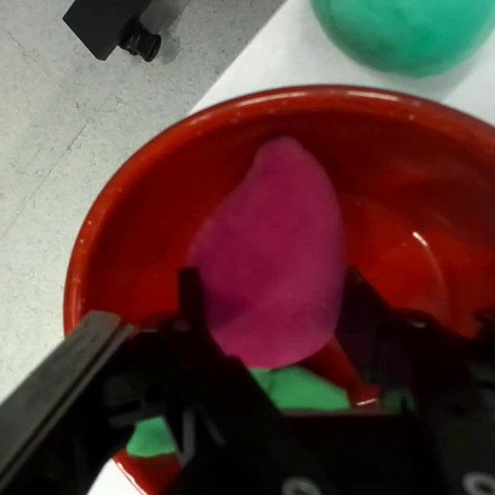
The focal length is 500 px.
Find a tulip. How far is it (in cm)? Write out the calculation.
Position in the image: (275, 233)
Edges: (200, 281), (343, 230)
Size in pixels = sqrt((343 - 200)^2 + (281 - 230)^2) = 152 px
Physical size ≈ 4.5 cm
Depth = focal length * physical size / size in pixels = 500 * 4.5 / 152 = 14.8 cm
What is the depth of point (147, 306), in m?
0.21
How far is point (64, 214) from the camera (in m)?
0.81
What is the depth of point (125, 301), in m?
0.20
